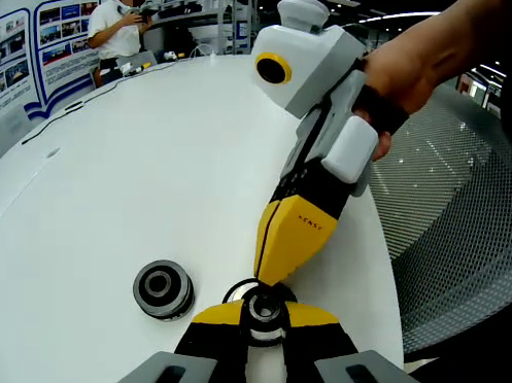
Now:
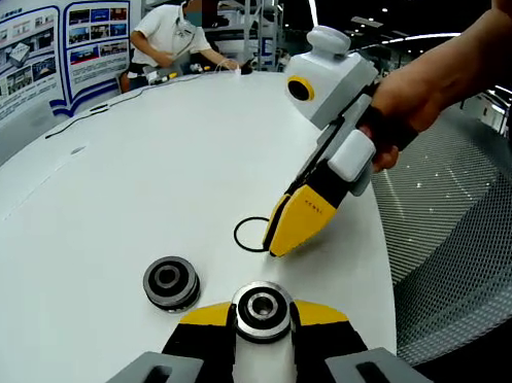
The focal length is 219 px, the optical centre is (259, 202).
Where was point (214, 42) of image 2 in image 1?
[188, 29]
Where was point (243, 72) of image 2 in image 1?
[218, 57]
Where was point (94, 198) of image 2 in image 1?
[75, 204]
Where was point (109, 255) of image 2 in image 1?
[97, 266]
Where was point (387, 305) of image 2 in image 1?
[384, 293]
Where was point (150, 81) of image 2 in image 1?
[125, 73]
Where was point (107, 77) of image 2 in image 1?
[81, 74]
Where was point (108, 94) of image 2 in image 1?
[83, 90]
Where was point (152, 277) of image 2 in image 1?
[143, 285]
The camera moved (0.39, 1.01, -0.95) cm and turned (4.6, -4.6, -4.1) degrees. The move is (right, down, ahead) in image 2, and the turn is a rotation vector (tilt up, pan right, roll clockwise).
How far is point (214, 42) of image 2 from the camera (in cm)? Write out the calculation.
In image 1: (188, 29)
Lens distortion: too large to triangulate
Depth ≈ 204.0 cm
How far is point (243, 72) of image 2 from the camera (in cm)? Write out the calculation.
In image 1: (218, 57)
Lens distortion: too large to triangulate
Depth ≈ 122.6 cm
